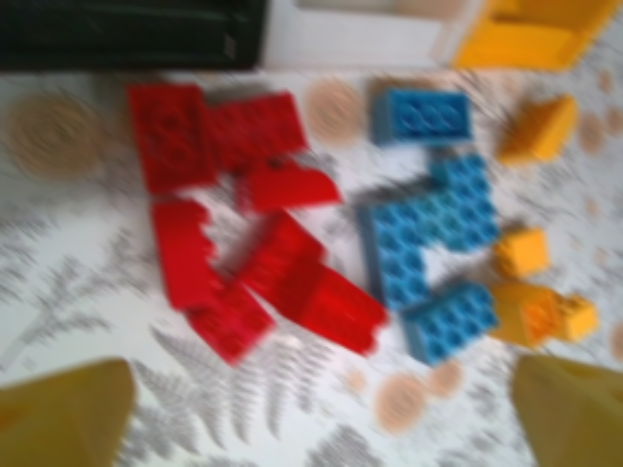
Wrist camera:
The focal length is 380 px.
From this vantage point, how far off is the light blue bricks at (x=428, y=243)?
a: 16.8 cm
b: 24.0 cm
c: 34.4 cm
b: 24.0 cm

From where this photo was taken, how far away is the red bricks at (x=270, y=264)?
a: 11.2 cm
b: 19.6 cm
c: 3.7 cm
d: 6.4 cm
b: 19.6 cm

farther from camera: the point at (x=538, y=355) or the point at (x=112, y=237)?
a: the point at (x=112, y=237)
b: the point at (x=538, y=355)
a: the point at (x=112, y=237)

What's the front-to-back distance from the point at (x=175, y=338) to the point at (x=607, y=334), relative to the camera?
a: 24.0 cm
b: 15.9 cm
b: 15.9 cm

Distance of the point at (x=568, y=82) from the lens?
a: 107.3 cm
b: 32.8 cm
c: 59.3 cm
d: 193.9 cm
b: 32.8 cm

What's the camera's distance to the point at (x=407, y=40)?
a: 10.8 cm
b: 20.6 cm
b: 20.6 cm

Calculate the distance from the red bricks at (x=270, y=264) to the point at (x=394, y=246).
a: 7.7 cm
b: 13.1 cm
a: 7.7 cm

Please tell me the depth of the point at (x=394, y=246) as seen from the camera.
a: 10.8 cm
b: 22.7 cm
b: 22.7 cm

